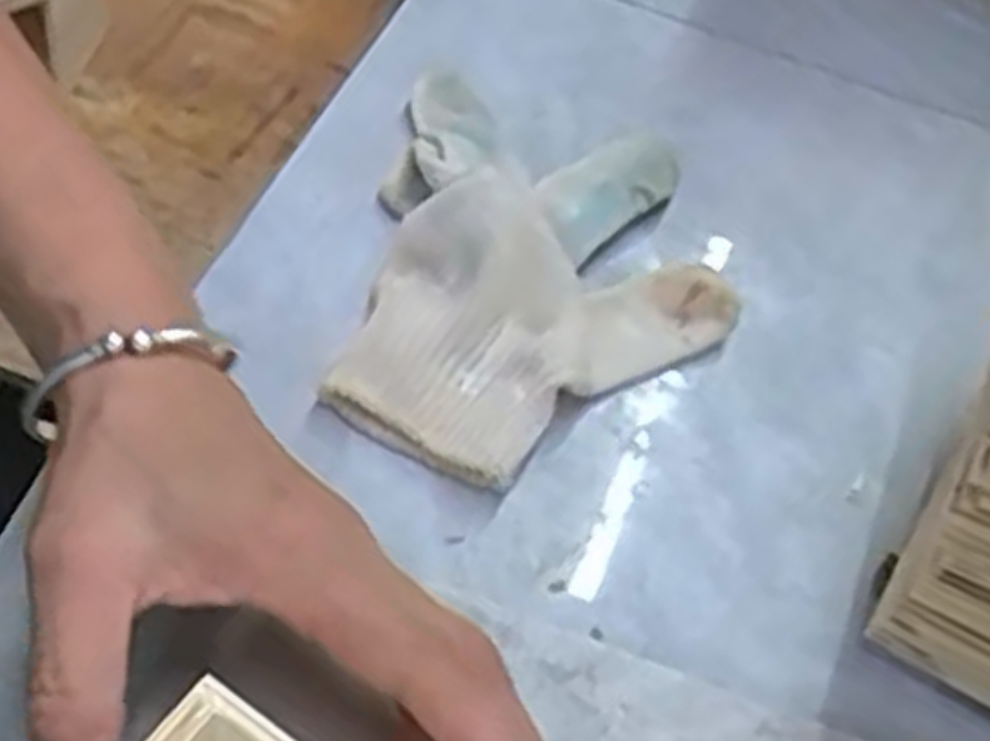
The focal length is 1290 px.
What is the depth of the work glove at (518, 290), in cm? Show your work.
Edges: (608, 143), (494, 490)
Physical span ≈ 12.0 cm
Span in pixels = √((608 - 494)² + (490 - 143)²) = 365 px
Depth = focal length · physical span / span in pixels = 1290 · 12.0 / 365 = 42.4 cm
